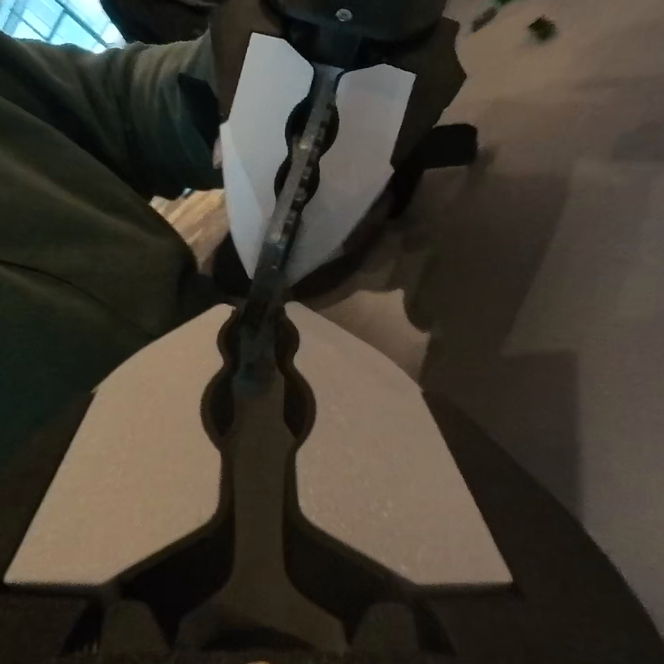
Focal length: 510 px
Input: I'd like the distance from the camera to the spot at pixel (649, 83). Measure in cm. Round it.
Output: 22cm
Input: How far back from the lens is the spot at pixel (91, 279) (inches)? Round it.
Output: 11in
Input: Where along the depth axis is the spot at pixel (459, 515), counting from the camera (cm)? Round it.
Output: 8cm
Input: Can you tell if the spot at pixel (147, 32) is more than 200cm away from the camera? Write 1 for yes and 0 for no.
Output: 0
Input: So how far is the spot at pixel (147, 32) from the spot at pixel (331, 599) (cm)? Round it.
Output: 143cm
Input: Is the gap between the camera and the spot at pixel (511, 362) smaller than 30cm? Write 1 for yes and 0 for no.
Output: 1
